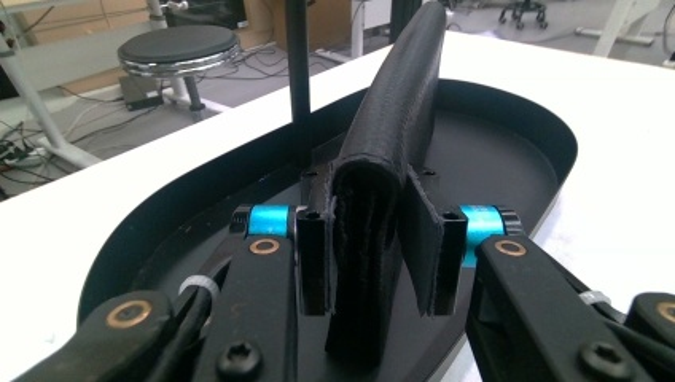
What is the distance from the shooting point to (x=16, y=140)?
1.44 meters

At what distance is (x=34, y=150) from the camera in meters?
1.42

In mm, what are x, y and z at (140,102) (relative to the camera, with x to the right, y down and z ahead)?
(-1013, -454, 1767)

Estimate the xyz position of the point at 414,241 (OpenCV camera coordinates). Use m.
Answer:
(0.020, 0.013, 0.090)

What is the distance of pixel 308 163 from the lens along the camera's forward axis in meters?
0.24

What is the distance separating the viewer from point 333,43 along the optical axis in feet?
8.04

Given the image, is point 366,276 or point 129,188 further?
point 129,188

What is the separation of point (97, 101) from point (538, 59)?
212.9 centimetres

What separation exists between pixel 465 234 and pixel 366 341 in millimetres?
53

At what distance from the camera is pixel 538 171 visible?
0.766 feet

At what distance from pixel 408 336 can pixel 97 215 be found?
7.84 inches

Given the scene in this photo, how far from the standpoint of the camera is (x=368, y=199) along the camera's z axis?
0.09 metres

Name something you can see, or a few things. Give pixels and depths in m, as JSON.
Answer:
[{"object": "black folded wallet", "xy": [382, 183], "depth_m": 0.091}]

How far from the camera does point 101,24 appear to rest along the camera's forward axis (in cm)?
139.6

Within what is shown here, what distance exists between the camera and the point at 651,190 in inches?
8.60

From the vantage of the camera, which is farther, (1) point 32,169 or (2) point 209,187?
(1) point 32,169

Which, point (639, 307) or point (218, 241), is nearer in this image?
point (639, 307)

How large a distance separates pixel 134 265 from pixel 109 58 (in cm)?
167.3
